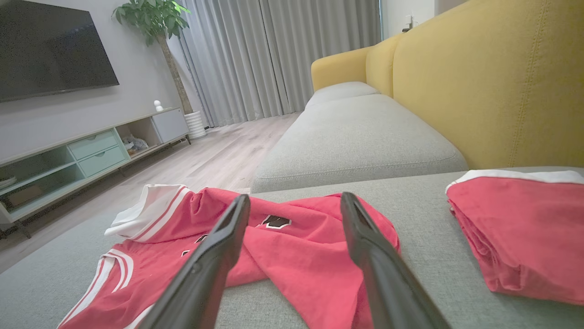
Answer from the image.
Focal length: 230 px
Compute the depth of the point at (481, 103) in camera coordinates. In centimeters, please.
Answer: 50.9 centimeters
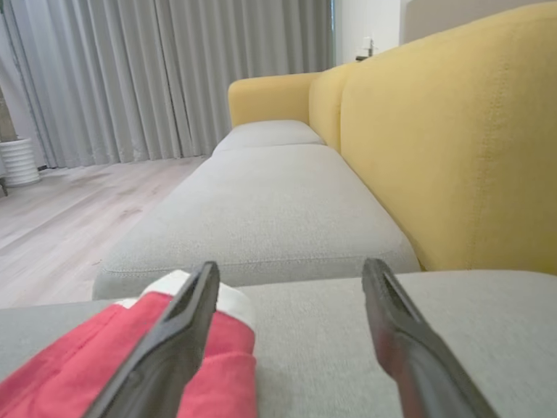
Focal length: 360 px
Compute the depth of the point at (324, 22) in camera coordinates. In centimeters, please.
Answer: 335.5 centimeters
